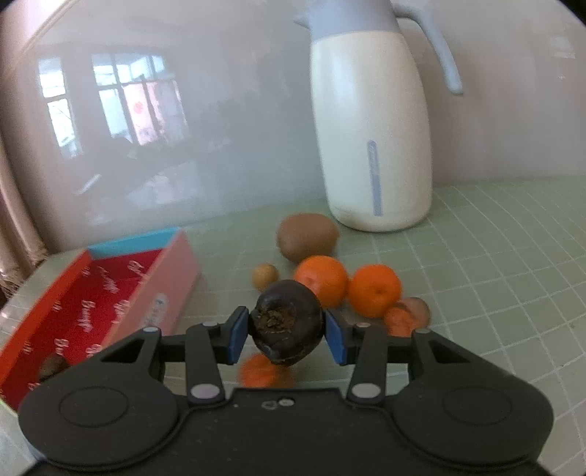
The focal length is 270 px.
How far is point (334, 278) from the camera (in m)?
0.19
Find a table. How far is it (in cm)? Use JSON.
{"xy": [494, 256], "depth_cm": 20.5}
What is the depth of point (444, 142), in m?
0.33
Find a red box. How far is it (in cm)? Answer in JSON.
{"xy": [106, 293], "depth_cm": 29.3}
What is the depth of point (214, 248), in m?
0.33
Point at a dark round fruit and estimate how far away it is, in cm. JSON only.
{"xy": [286, 326], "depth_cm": 11.3}
